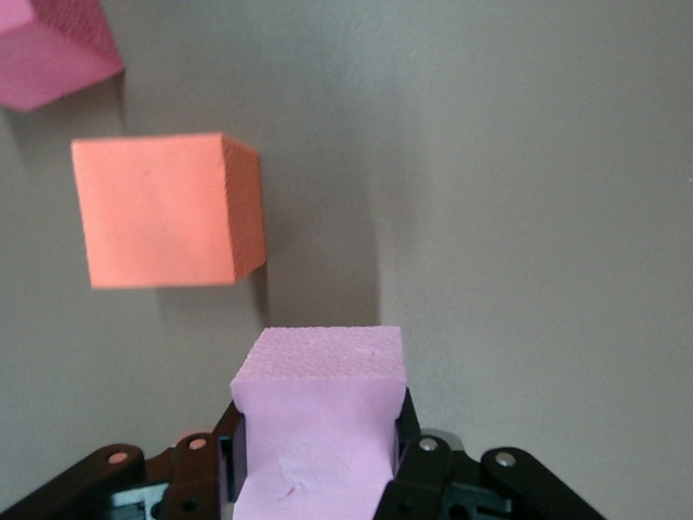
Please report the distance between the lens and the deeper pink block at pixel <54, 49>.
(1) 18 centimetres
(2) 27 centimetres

1

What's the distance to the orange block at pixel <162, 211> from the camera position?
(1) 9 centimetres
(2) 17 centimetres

2

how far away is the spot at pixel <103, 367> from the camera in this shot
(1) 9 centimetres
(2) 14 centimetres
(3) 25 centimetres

3

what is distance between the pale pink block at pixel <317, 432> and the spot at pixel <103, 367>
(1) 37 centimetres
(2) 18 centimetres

2

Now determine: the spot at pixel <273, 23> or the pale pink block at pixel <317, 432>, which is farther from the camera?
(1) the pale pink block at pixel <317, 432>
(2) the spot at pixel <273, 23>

2

